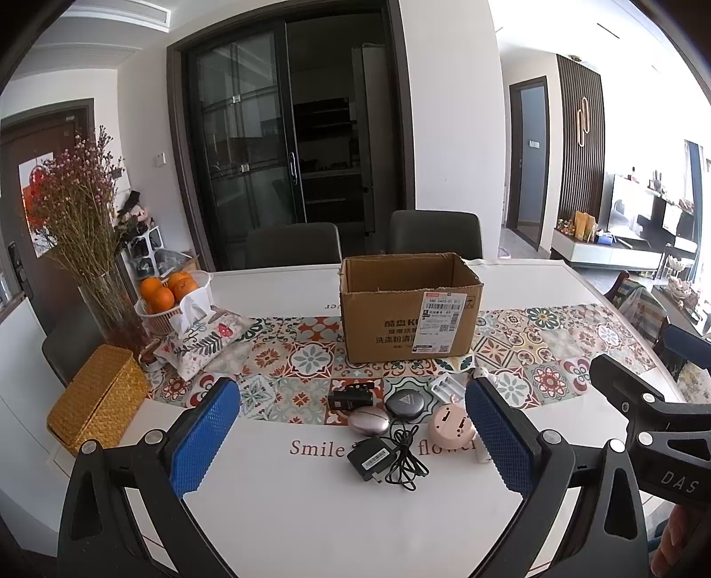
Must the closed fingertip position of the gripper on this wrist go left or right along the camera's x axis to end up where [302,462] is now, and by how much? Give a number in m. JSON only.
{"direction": "left", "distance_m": 0.073}

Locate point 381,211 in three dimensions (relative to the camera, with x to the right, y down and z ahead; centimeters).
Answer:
(20.4, -64.1, 184.7)

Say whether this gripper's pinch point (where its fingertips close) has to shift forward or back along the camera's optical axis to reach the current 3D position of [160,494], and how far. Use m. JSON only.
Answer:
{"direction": "back", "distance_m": 0.088}

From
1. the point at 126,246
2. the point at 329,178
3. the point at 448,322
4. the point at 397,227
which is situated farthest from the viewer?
the point at 329,178

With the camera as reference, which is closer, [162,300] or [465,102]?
[162,300]

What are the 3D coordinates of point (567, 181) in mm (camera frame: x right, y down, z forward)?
(2228, -1255, 1964)

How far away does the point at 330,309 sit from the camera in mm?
677

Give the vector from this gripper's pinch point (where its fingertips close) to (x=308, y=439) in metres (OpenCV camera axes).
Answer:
(-0.068, 0.175, 0.248)

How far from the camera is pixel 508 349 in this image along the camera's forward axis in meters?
0.496

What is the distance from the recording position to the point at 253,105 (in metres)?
1.360

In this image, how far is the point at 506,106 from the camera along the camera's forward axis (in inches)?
101.49

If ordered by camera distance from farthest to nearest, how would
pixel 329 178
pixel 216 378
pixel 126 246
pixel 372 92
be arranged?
pixel 329 178 → pixel 126 246 → pixel 372 92 → pixel 216 378

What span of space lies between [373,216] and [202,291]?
154.2 centimetres

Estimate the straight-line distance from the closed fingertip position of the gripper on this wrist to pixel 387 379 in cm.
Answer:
36.2

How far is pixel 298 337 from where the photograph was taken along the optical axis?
1.950 ft

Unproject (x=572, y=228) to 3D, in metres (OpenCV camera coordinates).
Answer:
(2.233, -0.747, 2.032)

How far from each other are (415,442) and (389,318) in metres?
0.205

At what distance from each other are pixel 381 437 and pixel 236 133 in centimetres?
192.1

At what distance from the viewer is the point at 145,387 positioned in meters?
0.445

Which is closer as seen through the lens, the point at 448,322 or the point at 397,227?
the point at 448,322

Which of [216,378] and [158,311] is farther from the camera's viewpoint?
[158,311]

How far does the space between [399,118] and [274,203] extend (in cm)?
100.5

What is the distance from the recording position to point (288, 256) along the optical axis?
96.3cm

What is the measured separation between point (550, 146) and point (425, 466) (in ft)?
10.752

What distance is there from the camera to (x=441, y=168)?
1.443 m

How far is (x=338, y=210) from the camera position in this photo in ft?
11.583

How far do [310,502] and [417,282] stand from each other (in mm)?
463
